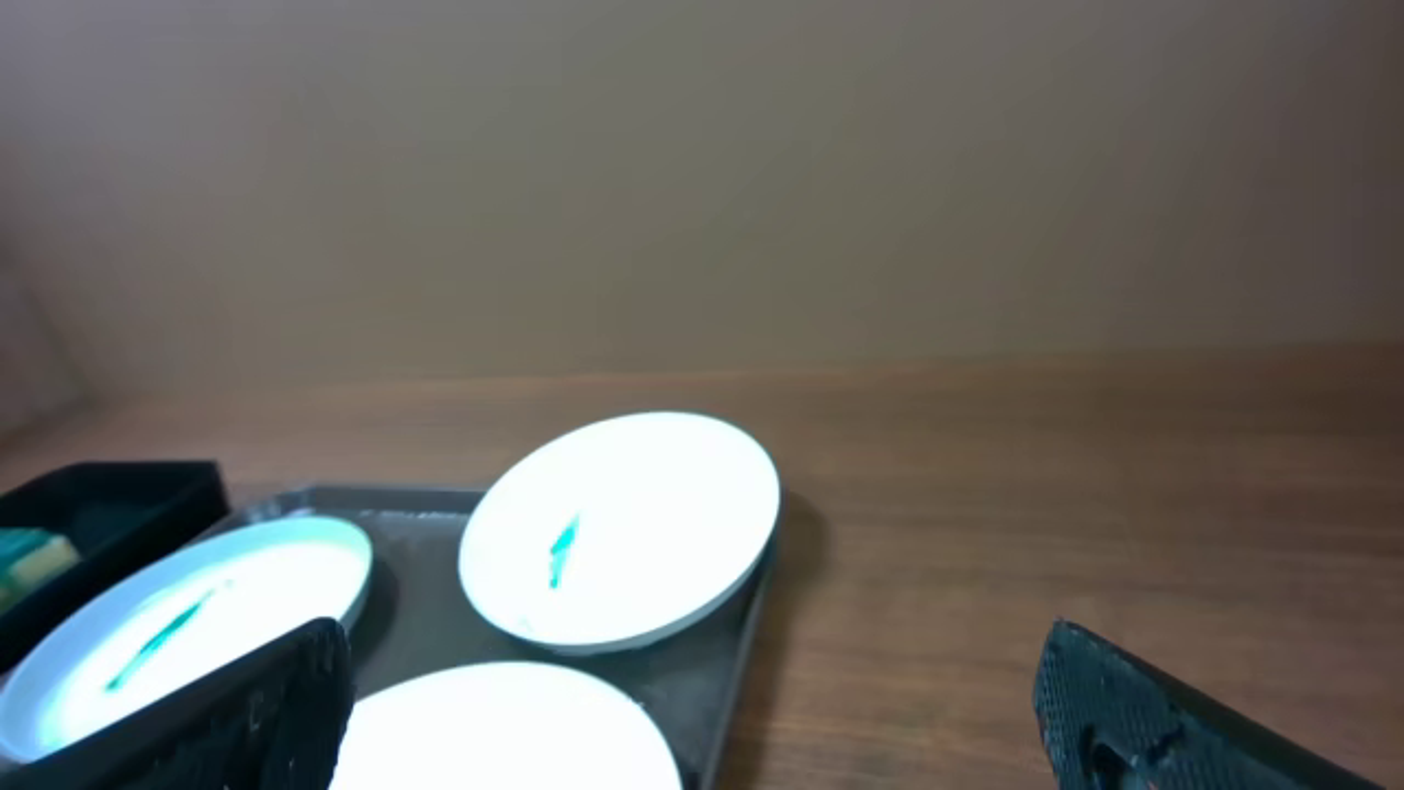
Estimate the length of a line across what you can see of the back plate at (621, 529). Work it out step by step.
Physical span ≈ 18.1 cm
Opposite edges: (472, 607), (768, 459)
Apparent span = √((768 - 472)² + (607 - 459)²) = 331 px
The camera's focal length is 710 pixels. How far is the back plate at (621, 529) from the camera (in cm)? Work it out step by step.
Distance from the camera = focal length × physical span / apparent span = 710 × 18.1 / 331 = 38.8 cm
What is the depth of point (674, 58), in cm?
54.4
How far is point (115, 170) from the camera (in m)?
0.713
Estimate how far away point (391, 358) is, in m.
0.742
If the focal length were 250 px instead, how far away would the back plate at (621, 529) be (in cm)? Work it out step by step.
Distance from the camera = focal length × physical span / apparent span = 250 × 18.1 / 331 = 13.7 cm
